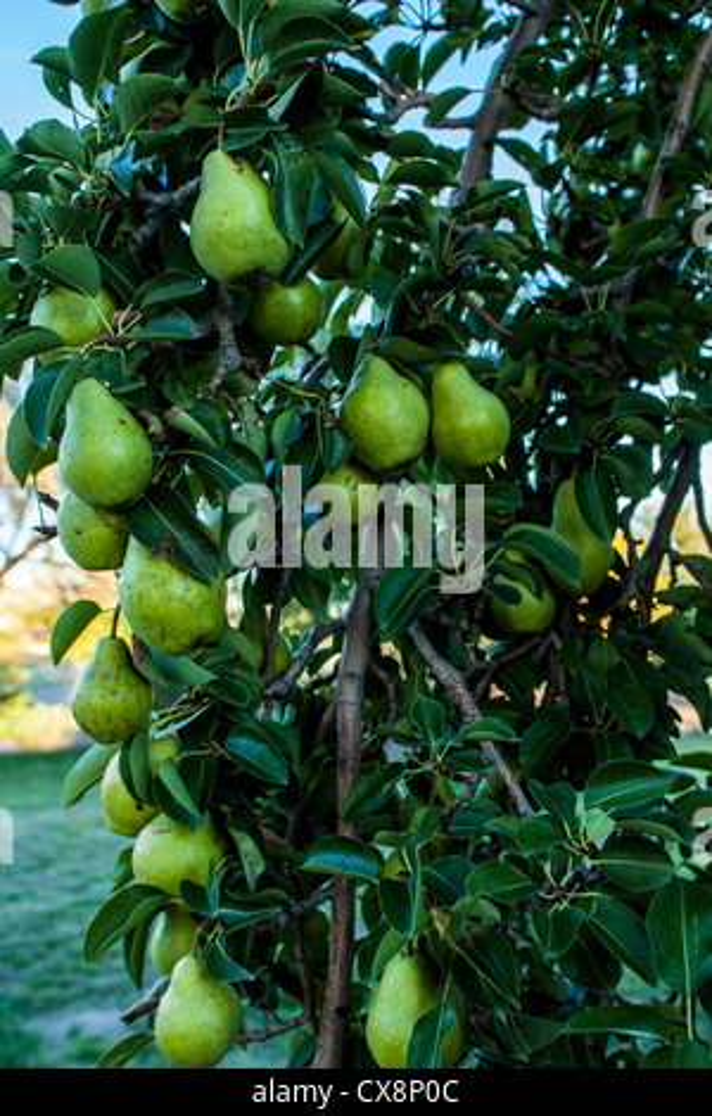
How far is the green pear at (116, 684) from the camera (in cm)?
69.1
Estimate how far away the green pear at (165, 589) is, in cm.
62.0
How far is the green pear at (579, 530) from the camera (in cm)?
96.8
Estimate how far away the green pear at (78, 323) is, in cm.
63.6
